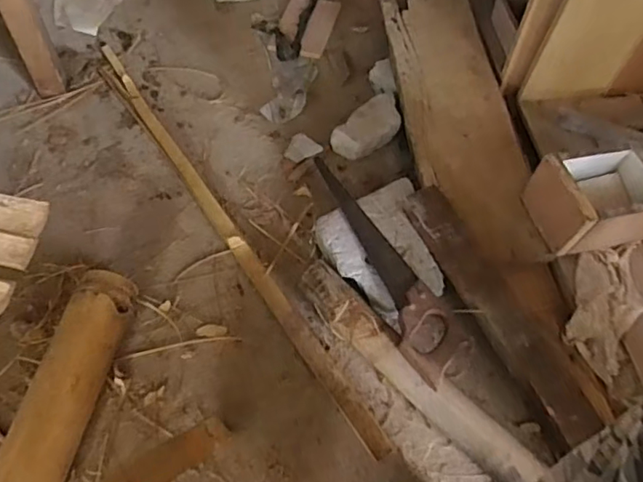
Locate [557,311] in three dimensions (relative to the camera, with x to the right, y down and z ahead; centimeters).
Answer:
(35.4, 10.4, 90.9)

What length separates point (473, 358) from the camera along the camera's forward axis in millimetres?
882

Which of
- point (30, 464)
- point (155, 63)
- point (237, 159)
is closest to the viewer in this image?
point (30, 464)

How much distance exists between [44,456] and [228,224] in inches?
18.01

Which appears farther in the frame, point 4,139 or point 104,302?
point 4,139

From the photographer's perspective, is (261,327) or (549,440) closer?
(549,440)

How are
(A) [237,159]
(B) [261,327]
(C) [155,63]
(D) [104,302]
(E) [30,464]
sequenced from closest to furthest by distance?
(E) [30,464]
(D) [104,302]
(B) [261,327]
(A) [237,159]
(C) [155,63]

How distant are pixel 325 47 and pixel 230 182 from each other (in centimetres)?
41.9

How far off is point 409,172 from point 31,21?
0.787 metres

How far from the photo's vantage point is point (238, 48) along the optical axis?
1253 mm

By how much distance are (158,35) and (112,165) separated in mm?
389

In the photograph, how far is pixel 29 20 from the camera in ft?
3.277

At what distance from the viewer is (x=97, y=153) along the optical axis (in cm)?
109.1

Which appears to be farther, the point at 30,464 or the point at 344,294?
the point at 344,294

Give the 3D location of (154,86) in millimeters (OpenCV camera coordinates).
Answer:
(-374, -343, 1181)

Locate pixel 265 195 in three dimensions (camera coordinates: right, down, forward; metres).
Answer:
(-0.110, -0.088, 1.040)

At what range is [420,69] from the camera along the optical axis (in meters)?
1.091

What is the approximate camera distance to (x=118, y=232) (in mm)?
1004

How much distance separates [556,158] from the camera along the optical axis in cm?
87.7

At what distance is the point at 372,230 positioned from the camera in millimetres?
923

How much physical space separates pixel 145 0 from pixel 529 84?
934mm

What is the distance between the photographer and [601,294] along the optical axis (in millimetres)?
872

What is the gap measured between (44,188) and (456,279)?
0.775 metres
